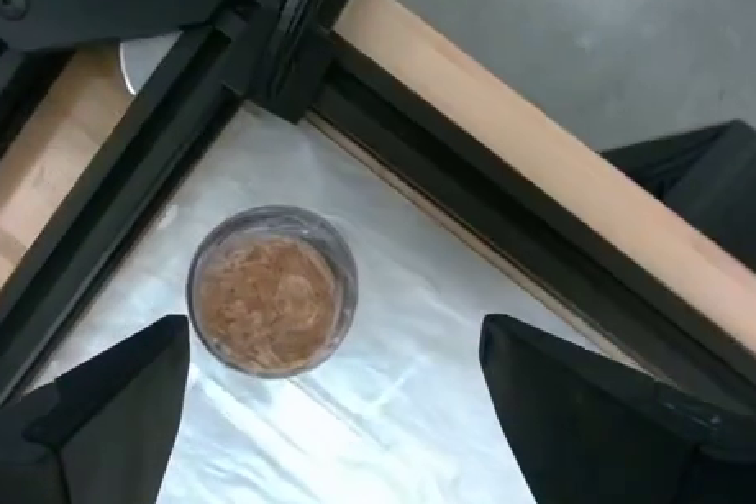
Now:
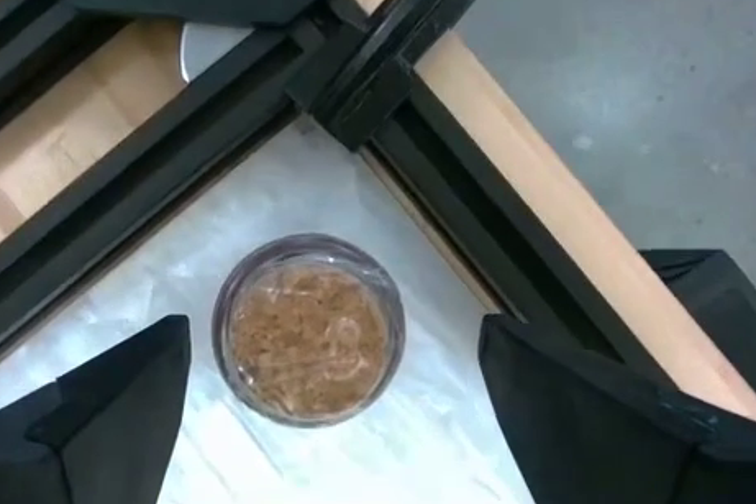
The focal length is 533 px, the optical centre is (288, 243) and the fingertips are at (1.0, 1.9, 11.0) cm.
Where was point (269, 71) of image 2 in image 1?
[206, 65]
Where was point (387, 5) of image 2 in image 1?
out of view
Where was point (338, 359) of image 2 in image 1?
[295, 313]
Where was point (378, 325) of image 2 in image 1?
[323, 275]
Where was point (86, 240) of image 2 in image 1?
[82, 257]
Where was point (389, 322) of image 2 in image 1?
[333, 270]
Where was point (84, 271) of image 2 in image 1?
[87, 285]
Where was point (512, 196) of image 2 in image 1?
[455, 130]
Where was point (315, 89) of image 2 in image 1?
[245, 74]
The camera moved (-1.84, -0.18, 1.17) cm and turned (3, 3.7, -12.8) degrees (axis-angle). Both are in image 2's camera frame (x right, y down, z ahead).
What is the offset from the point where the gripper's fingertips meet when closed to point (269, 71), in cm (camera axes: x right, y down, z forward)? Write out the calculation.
Same point in image 1: (206, 65)
Lens distortion: small
With the camera's turn undone = (206, 65) rotated by (-3, -3.7, 12.8) degrees = (211, 76)
Shift in x = 211 − 269 = -58 px
Pixels from centre = 211 − 288 = -77 px
Depth = (focal length × move right − pixels from centre × move ahead) ÷ shift = (533 × (-1.84) − (-77) × 1.17) ÷ (-58) = (-980.72 − (-90.09)) ÷ (-58) = -890.63 ÷ (-58) = 15.4 cm
Right of the camera = (x − centre x) × depth ÷ focal length = (269 − 288) × 15.4 ÷ 533 = -0.5 cm
Down from the camera = (y − centre y) × depth ÷ focal length = (71 − 243) × 15.4 ÷ 533 = -5.0 cm
Offset = (right, down, depth) − fingertips = (-0.5, -5.0, 15.4) − (1.0, 1.9, 11.0) = (-1.5, -6.9, 4.4) cm
Would closing now pinch that exact spot? no
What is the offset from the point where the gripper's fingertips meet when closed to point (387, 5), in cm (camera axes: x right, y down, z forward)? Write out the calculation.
Same point in image 1: out of view, so can't triangulate
Depth ≈ 13.0 cm
Right of the camera = (x − centre x) × depth ÷ focal length = (387 − 288) × 13.0 ÷ 533 = 2.4 cm
Down from the camera = (y − centre y) × depth ÷ focal length = (5 − 243) × 13.0 ÷ 533 = -5.8 cm
Offset = (right, down, depth) − fingertips = (2.4, -5.8, 13.0) − (1.0, 1.9, 11.0) = (1.4, -7.7, 2.0) cm
Would closing now pinch that exact spot? no
